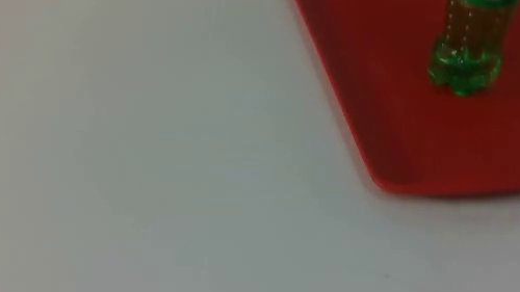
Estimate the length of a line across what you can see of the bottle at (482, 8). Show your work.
Actual size ≈ 4.9 cm
Endpoints: (448, 1), (512, 16)
Apparent size = √((512 − 448)² + (16 − 1)²) = 66 px
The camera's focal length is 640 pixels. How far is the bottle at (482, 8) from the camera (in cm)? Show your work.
Distance = focal length × actual size / apparent size = 640 × 4.9 / 66 = 47.5 cm
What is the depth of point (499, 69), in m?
0.558
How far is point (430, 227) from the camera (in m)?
0.474
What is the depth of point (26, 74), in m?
0.617
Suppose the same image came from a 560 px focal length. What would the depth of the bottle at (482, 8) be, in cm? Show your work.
Distance = focal length × actual size / apparent size = 560 × 4.9 / 66 = 41.6 cm
